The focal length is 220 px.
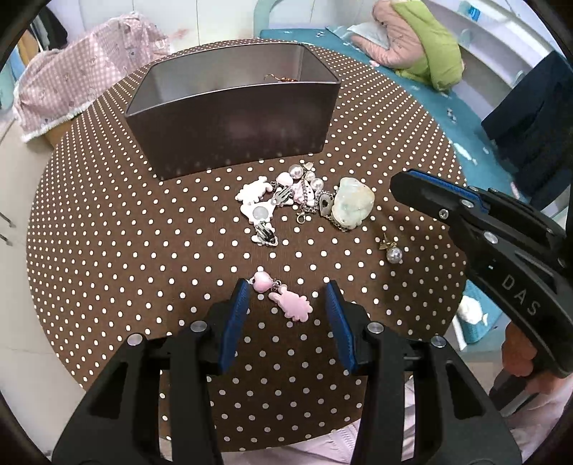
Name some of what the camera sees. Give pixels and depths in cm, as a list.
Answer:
- tin box (229, 118): 12.7 cm
- pale green stone (353, 202): 13.9 cm
- pink earring (290, 304): 12.5 cm
- dotted cloth (107, 250): 12.8 cm
- pearl earring (393, 255): 14.2 cm

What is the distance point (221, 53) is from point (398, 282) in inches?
9.51

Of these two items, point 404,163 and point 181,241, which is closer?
point 181,241

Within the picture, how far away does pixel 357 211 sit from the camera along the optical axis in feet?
0.460

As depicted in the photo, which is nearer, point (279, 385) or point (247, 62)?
point (279, 385)

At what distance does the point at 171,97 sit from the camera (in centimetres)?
16.9

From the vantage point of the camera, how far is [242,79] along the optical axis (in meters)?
0.179

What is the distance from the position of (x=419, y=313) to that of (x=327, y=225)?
94 mm

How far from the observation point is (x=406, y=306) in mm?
130

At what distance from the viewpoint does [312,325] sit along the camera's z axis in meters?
0.123

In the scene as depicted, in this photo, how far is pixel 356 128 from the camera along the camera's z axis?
199mm

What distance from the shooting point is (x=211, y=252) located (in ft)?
0.446

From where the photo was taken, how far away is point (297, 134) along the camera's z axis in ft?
0.512

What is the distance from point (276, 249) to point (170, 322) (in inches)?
3.30

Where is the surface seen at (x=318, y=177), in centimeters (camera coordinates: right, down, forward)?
(2.5, -4.2, 16.8)

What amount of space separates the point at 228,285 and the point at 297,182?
88mm

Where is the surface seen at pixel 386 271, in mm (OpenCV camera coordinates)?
(69, 28, 140)

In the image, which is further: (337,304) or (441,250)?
(441,250)
